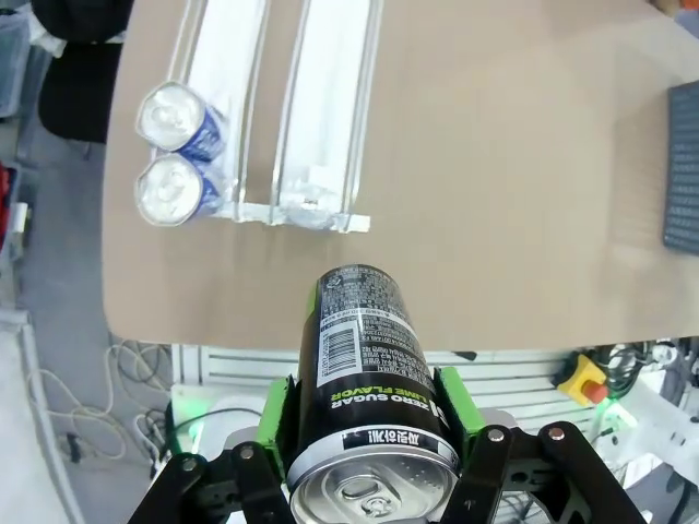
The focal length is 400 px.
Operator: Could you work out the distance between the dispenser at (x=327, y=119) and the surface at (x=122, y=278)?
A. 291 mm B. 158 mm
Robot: A
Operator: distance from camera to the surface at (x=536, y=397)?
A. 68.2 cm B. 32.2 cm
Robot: A
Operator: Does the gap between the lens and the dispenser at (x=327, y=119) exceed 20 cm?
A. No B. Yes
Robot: B
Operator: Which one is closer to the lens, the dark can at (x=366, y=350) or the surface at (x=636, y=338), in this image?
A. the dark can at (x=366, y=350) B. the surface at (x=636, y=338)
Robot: A
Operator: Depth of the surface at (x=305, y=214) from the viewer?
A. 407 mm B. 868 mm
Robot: A
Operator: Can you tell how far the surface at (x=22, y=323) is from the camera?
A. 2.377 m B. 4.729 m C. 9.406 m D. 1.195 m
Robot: D
